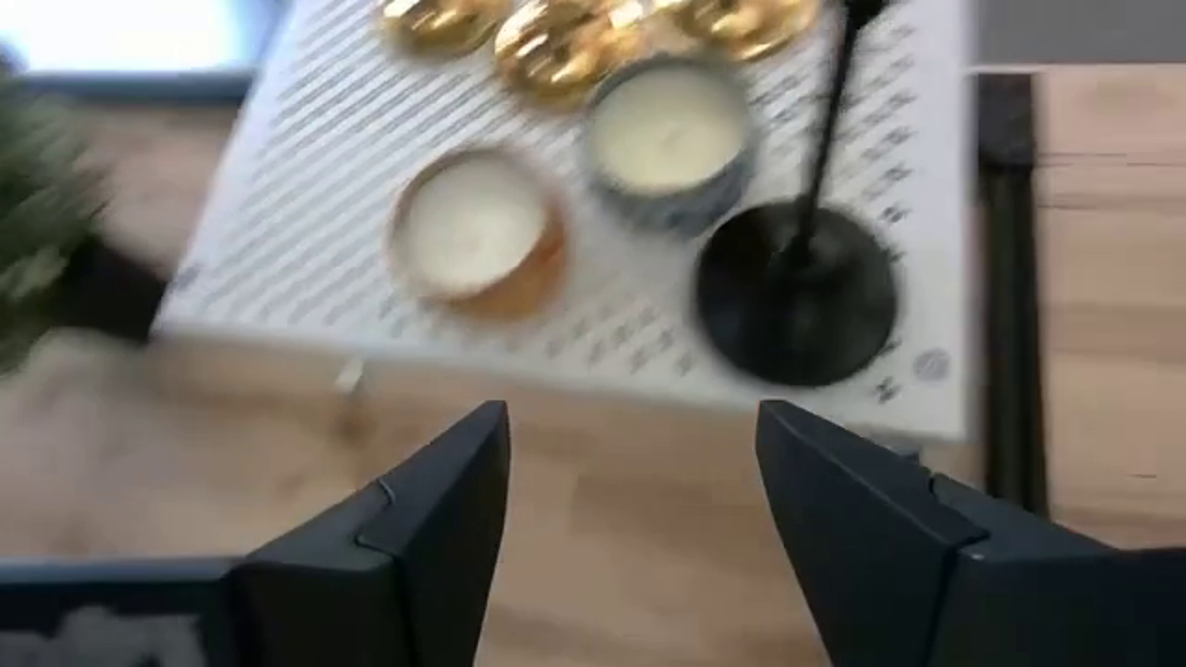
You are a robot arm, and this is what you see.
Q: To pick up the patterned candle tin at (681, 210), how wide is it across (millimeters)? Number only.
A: 59
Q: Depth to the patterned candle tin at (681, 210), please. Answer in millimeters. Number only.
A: 202
